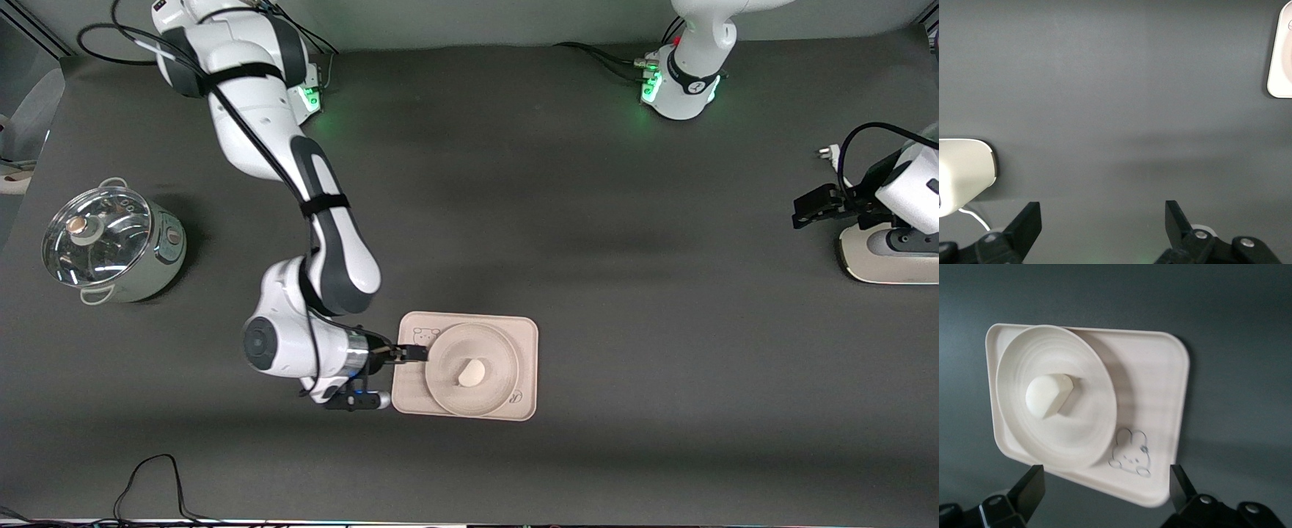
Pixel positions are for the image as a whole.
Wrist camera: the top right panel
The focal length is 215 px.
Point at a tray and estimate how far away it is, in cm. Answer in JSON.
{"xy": [1282, 66], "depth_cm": 50.9}
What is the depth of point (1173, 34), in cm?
49.8
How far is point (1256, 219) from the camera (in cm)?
61.2
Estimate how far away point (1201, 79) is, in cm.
52.2
